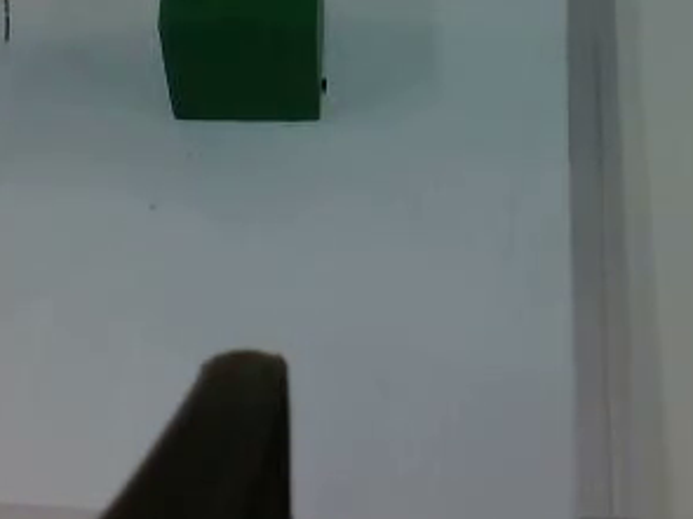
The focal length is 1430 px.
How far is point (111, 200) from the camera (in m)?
0.454
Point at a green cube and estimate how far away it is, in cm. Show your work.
Position in the image: (240, 1)
Edge pixels: (161, 14), (320, 17)
Apparent span = √((320 - 161)² + (17 - 14)²) = 159 px
True span ≈ 4.9 cm
Depth = focal length · true span / apparent span = 1430 · 4.9 / 159 = 44.1 cm
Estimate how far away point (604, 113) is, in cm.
47.3
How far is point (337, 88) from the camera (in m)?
0.480
